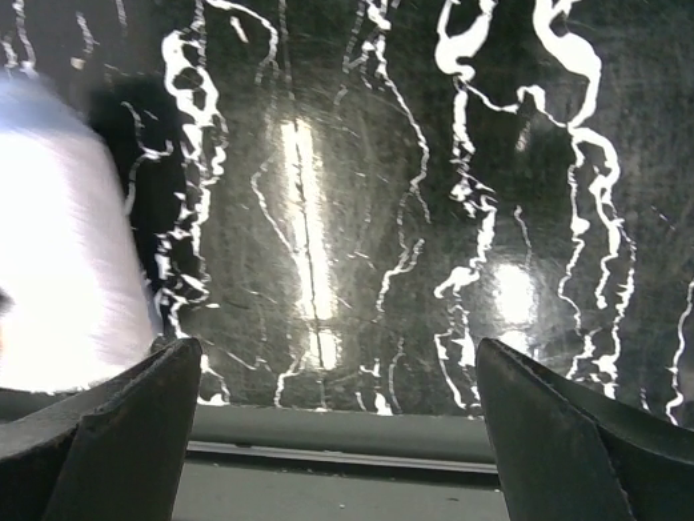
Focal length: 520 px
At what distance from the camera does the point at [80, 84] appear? It's roughly 26.9 cm from the lens.
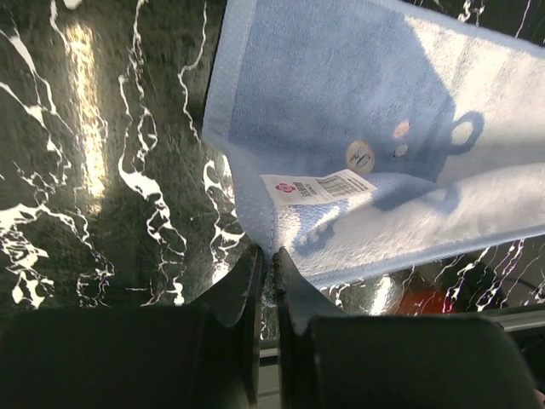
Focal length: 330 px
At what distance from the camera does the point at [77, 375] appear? It's roughly 3.0 cm from the lens.
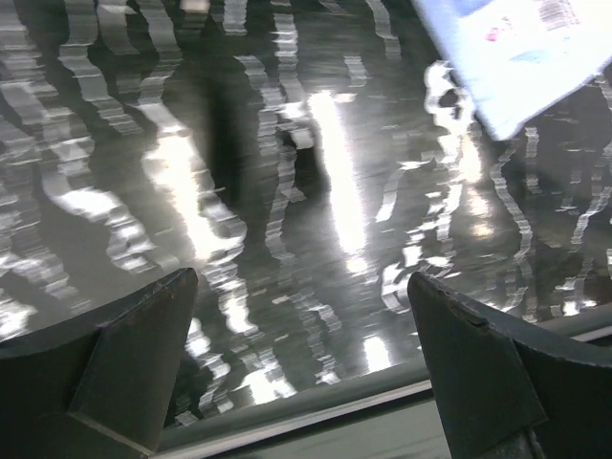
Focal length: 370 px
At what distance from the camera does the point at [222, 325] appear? It's roughly 24.8 cm from the lens.
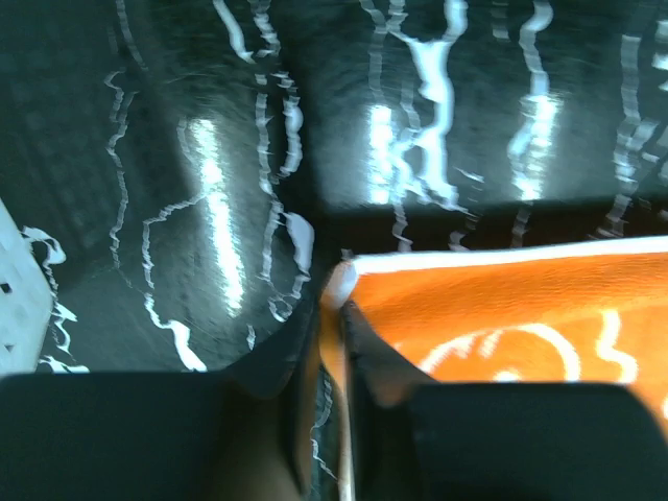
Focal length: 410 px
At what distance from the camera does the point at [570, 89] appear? It's roughly 14.8 cm from the lens.
